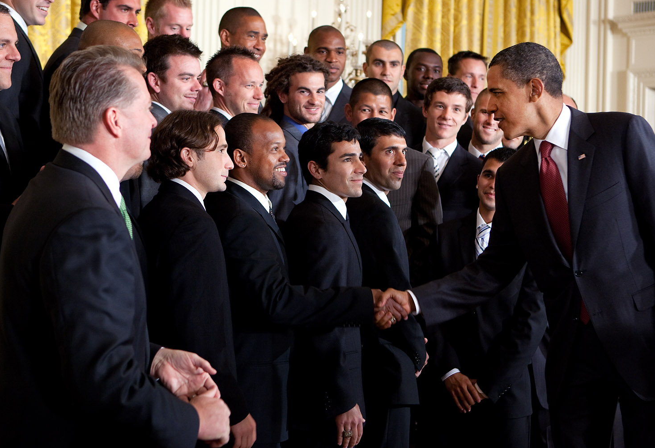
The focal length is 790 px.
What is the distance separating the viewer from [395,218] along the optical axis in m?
3.21

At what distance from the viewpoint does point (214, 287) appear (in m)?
2.30

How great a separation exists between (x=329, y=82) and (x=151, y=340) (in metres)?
2.86

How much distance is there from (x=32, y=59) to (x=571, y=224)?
2287 mm

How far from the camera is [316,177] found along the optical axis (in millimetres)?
3095

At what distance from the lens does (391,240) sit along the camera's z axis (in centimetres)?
314

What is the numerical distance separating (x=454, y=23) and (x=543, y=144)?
5977mm

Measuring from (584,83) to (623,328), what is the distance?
751 cm

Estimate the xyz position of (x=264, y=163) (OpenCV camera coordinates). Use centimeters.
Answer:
(-23, -22, 283)

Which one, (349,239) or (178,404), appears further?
(349,239)

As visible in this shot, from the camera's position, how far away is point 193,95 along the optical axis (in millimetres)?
3316

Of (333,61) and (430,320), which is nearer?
(430,320)

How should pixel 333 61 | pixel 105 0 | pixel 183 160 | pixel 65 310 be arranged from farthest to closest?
pixel 333 61 → pixel 105 0 → pixel 183 160 → pixel 65 310

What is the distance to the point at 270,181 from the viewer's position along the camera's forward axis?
9.36 ft

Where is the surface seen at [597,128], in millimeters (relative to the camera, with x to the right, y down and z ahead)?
(882, -313, 2596)

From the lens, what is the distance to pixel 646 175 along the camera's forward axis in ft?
8.11

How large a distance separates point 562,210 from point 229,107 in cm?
161

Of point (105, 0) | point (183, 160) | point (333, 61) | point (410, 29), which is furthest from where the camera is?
point (410, 29)

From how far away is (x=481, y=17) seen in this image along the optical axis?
28.1 feet

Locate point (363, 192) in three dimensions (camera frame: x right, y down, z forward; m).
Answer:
(0.15, -0.13, 3.38)

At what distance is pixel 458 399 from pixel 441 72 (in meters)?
2.79

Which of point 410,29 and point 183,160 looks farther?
point 410,29

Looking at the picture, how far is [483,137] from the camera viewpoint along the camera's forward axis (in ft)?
14.5
